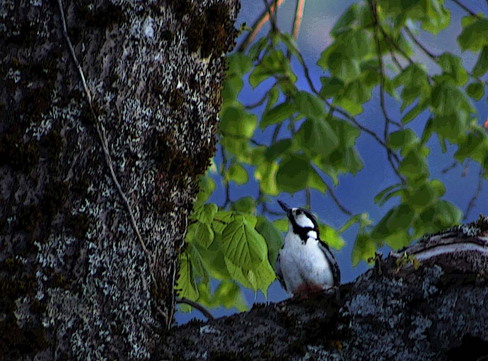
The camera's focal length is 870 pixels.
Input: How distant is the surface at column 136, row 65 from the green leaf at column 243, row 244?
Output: 27.3 cm
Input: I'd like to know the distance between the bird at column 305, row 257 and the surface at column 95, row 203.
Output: 41.6 cm
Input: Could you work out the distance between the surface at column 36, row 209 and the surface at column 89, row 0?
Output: 18.3 cm
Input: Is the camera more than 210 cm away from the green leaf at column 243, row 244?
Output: No
